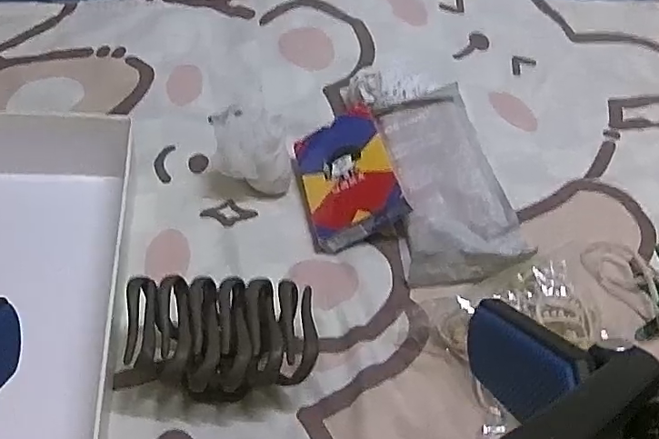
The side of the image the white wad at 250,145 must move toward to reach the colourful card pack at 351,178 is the right.
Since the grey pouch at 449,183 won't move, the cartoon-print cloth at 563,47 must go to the left in the image to meet it.
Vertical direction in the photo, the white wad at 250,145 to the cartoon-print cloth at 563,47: up.
